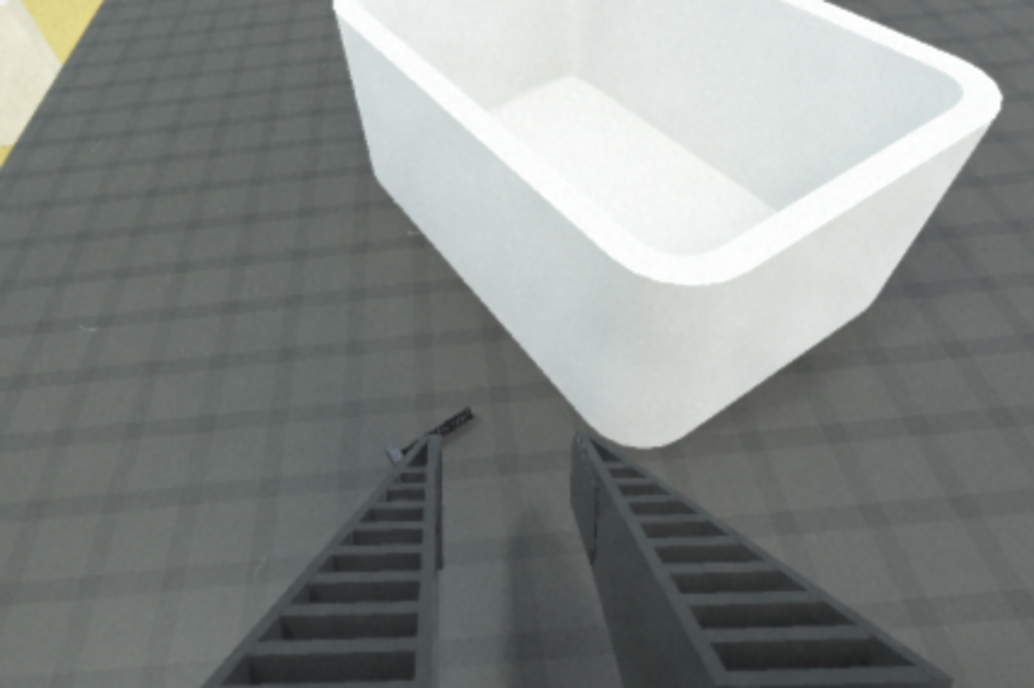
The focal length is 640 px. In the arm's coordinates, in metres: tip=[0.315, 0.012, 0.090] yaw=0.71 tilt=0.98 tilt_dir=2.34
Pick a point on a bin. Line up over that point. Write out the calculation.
Bin: at (660, 143)
Spot straight below the gripper: (511, 541)
Error right in the image ≈ 0.074 m
Error up in the image ≈ 0.157 m
Image right, in the arm's axes = (cos(yaw), sin(yaw)) = (cos(0.71), sin(0.71)) = (0.758, 0.652)
Image up, in the arm's axes = (-sin(yaw), cos(yaw)) = (-0.652, 0.758)
Move = error right × image right + error up × image up = 0.074 × (0.758, 0.652) + 0.157 × (-0.652, 0.758) = (-0.046, 0.167) m
Target = tip + move = (0.315, 0.012) + (-0.046, 0.167) = (0.269, 0.179) m
Length of the move = √((-0.046)² + 0.167²) = 0.173 m
Already lined up (within 0.02 m)? 0.173 ≥ 0.02, so no
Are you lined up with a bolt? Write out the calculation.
Bolt: at (440, 428)
Spot straight below the gripper: (511, 541)
Error right in the image ≈ -0.019 m
Error up in the image ≈ 0.032 m
Image right, in the arm's axes = (cos(yaw), sin(yaw)) = (cos(0.71), sin(0.71)) = (0.758, 0.652)
Image up, in the arm's axes = (-sin(yaw), cos(yaw)) = (-0.652, 0.758)
Move = error right × image right + error up × image up = -0.019 × (0.758, 0.652) + 0.032 × (-0.652, 0.758) = (-0.035, 0.012) m
Target = tip + move = (0.315, 0.012) + (-0.035, 0.012) = (0.280, 0.024) m
Length of the move = √((-0.035)² + 0.012²) = 0.037 m
Lined up (within 0.02 m)? 0.037 ≥ 0.02, so no
